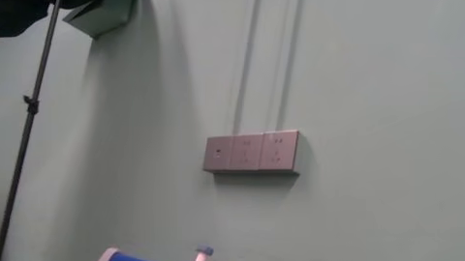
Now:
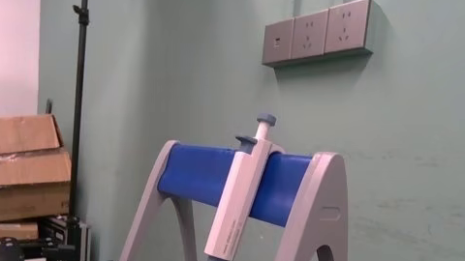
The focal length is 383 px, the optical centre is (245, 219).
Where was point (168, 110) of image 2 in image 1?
[107, 198]
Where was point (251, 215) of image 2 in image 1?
out of view
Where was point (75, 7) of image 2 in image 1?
[25, 97]
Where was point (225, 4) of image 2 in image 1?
[172, 111]
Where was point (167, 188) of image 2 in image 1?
out of view
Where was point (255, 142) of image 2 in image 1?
out of view
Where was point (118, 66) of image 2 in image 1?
[60, 148]
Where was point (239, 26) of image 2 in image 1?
[184, 132]
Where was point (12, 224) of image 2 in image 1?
out of view
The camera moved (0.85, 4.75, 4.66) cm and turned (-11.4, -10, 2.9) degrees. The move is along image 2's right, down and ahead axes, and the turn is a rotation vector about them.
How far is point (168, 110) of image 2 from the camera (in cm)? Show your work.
In image 1: (107, 198)
Lens distortion: small
Corrected for the turn = (107, 198) rotated by (11.4, 10, -2.9) degrees = (173, 128)
Shift in y = 128 - 110 = 18 px
Pixels from centre = 128 - 219 = -91 px
Depth = (focal length * move down - pixels from centre * move ahead) / shift = (383 * 4.75 - (-91) * 4.66) / 18 = (1819.25 - (-424.06)) / 18 = 2243.31 / 18 = 124.6 cm
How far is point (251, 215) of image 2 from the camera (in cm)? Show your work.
In image 1: out of view, so can't triangulate
Estimated depth: about 37.4 cm
